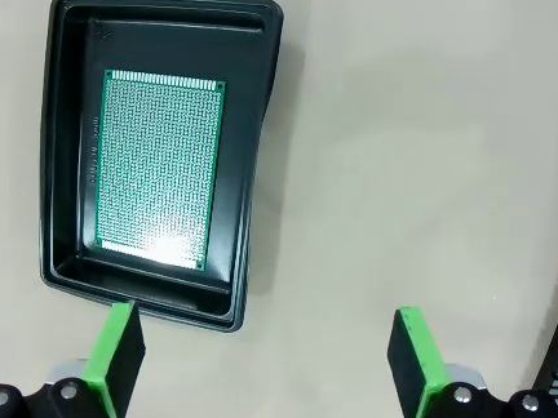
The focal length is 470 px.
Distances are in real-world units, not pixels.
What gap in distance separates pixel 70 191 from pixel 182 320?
0.368ft

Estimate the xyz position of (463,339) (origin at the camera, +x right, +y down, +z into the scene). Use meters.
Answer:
(0.122, 0.087, 0.282)

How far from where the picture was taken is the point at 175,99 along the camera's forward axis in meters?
0.268

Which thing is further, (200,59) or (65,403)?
(200,59)

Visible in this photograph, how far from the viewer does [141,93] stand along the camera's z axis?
270mm

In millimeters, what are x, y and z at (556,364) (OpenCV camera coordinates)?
(186, 105, 259)

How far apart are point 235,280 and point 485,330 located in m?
0.167

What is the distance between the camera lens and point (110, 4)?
23.3cm

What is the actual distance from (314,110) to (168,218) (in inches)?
4.52

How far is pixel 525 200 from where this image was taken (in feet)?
0.829

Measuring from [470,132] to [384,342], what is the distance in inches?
5.67

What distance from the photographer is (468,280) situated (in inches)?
10.67

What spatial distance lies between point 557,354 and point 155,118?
1.002 ft

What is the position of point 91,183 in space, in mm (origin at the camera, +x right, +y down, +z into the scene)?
(-125, -16, 290)

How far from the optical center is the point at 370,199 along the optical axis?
0.876ft

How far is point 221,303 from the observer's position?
28.0cm

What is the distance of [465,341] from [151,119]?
24.8 centimetres

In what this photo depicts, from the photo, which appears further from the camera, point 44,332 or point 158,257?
point 44,332

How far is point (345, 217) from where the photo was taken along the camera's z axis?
272 millimetres

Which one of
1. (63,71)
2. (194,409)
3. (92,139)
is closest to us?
(63,71)

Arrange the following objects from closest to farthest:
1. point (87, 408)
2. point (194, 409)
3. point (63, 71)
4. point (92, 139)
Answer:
point (87, 408), point (63, 71), point (92, 139), point (194, 409)

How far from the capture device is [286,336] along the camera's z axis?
0.299 meters
